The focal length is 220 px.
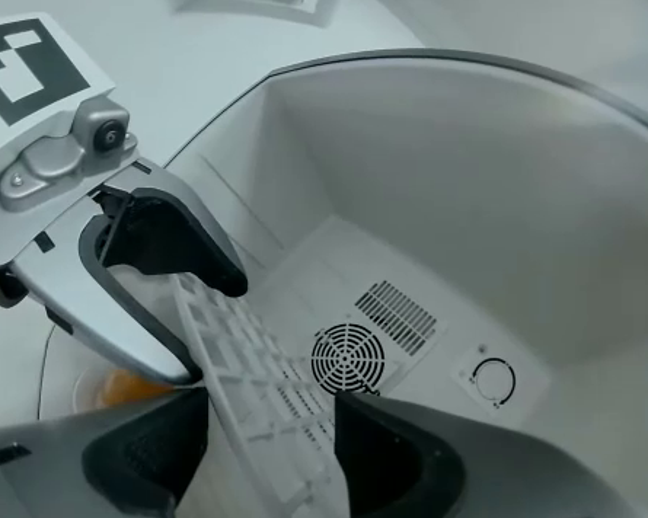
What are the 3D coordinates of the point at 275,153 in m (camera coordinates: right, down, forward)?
(-0.051, -0.122, 0.238)

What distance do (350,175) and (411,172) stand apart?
0.081 m

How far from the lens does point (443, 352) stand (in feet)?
0.669

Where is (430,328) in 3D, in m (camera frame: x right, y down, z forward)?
(0.114, 0.069, 0.221)

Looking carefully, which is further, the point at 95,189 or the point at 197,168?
the point at 197,168

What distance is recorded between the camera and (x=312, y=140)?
0.233 meters

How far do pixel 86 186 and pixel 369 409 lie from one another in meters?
0.155

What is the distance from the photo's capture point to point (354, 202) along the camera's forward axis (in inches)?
10.99

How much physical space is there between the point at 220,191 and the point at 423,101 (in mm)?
199

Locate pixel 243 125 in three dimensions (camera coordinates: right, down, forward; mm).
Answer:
(-76, -140, 201)

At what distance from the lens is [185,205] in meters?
0.113

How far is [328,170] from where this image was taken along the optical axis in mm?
264

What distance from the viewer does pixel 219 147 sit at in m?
0.195

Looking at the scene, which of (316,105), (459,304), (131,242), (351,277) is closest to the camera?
(131,242)

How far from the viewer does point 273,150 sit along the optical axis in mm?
234

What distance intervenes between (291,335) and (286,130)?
24.3 cm

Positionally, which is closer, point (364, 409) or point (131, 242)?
point (364, 409)

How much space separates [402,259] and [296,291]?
0.143 m

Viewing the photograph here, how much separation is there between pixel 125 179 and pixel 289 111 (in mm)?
181

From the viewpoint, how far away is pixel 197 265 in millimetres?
131

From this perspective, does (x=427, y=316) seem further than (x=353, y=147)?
Yes

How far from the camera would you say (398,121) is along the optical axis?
142 millimetres

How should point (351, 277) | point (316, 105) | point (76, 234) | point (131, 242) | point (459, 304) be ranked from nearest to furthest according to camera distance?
point (76, 234) < point (131, 242) < point (316, 105) < point (459, 304) < point (351, 277)
